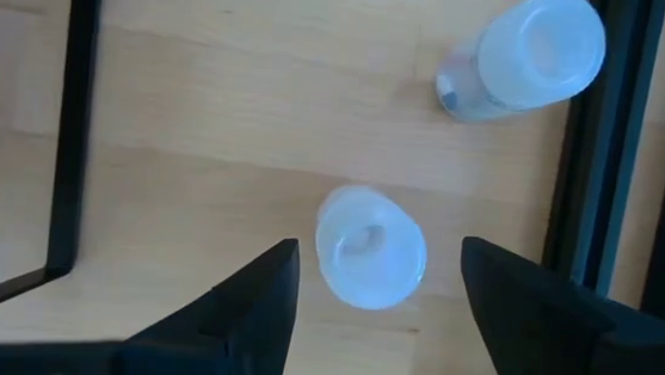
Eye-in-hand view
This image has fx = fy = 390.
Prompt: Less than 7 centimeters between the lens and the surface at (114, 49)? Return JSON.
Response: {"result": false}

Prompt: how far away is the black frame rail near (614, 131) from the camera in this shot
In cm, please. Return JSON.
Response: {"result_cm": 16.0}

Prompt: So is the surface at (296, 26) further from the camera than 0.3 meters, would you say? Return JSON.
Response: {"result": false}

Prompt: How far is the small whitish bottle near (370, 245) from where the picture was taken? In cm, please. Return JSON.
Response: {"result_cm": 11.8}

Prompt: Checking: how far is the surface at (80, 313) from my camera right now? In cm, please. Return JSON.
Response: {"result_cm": 17.3}

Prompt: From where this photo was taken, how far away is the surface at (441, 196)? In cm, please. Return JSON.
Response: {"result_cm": 17.7}

